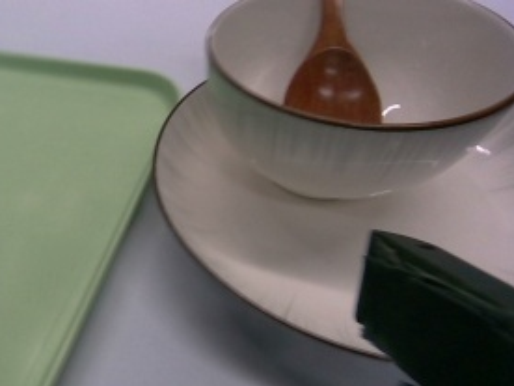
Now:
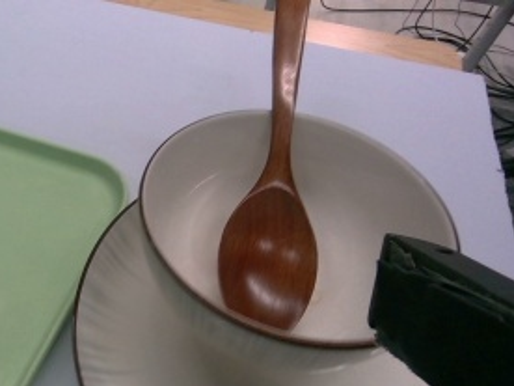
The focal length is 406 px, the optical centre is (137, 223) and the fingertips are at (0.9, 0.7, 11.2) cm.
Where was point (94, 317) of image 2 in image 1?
[172, 187]
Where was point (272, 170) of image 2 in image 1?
[326, 34]
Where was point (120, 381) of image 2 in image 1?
[203, 236]
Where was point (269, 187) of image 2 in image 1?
[324, 50]
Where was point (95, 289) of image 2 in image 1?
[169, 164]
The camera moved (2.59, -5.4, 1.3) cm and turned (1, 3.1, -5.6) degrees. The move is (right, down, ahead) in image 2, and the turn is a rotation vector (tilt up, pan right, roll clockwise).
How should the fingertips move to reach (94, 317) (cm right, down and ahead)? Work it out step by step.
Match in image 1: (172, 187)
Lens distortion: small
Without the rotation = (172, 187) rotated by (-1, -3.1, 5.6) degrees = (153, 197)
Parallax in y = 197 - 317 = -120 px
Pixels from centre = 197 - 223 = -26 px
Depth = (focal length * move down - pixels from centre * move ahead) / parallax = (406 * (-5.4) - (-26) * 1.3) / (-120) = (-2192.4 - (-33.8)) / (-120) = -2158.6 / (-120) = 18.0 cm
Right of the camera = (x - centre x) * depth / focal length = (94 - 137) * 18.0 / 406 = -1.9 cm
Down from the camera = (y - centre y) * depth / focal length = (317 - 223) * 18.0 / 406 = 4.2 cm
Offset = (right, down, depth) - fingertips = (-1.9, 4.2, 18.0) - (0.9, 0.7, 11.2) = (-2.8, 3.5, 6.8) cm
Would the fingertips close on that exact spot? no
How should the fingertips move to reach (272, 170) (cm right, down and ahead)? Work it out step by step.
Match in image 1: (326, 34)
Lens distortion: small
Without the rotation = (326, 34) rotated by (-1, -3.1, 5.6) degrees = (315, 65)
Parallax in y = 65 - 170 = -105 px
Pixels from centre = 65 - 223 = -158 px
Depth = (focal length * move down - pixels from centre * move ahead) / parallax = (406 * (-5.4) - (-158) * 1.3) / (-105) = (-2192.4 - (-205.4)) / (-105) = -1987 / (-105) = 18.9 cm
Right of the camera = (x - centre x) * depth / focal length = (272 - 137) * 18.9 / 406 = 6.3 cm
Down from the camera = (y - centre y) * depth / focal length = (170 - 223) * 18.9 / 406 = -2.5 cm
Offset = (right, down, depth) - fingertips = (6.3, -2.5, 18.9) - (0.9, 0.7, 11.2) = (5.4, -3.2, 7.7) cm
Would the fingertips close on that exact spot? no
